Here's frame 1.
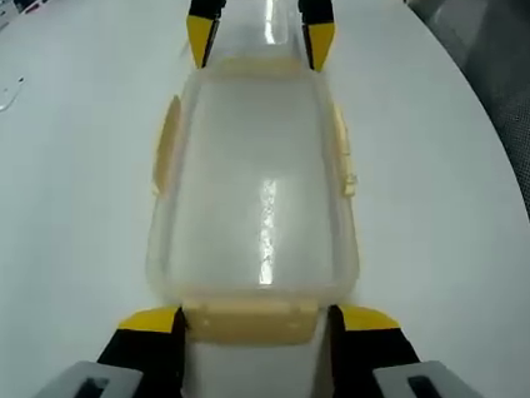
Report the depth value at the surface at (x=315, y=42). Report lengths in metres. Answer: 0.173 metres.
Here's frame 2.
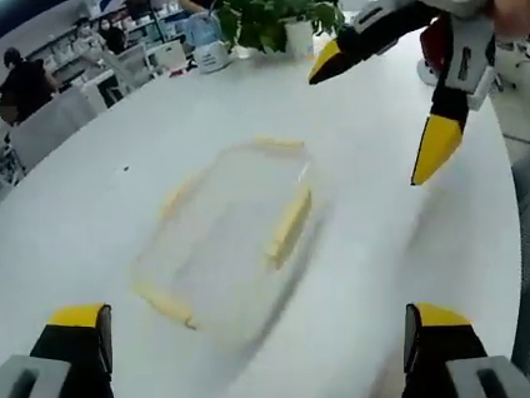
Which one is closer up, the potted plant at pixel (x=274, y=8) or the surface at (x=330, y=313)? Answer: The surface at (x=330, y=313).
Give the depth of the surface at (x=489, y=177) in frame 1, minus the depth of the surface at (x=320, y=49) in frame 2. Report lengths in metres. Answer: -0.574 metres.
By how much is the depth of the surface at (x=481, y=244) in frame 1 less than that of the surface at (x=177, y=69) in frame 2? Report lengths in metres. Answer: 0.874 metres.
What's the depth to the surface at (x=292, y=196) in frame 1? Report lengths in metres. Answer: 0.151 metres.
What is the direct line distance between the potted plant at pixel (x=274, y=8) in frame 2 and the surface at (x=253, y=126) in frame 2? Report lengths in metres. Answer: 0.391 metres.
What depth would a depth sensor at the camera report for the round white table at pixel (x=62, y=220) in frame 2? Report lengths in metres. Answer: 0.386 metres.
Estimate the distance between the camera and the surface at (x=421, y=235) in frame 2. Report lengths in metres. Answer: 0.219 metres.
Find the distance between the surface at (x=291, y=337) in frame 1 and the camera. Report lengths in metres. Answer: 0.115 metres.
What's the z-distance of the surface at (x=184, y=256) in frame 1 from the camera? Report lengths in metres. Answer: 0.136 metres.
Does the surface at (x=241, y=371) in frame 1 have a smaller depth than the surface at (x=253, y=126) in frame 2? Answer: Yes.
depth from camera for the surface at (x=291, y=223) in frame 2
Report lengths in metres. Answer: 0.177 metres.
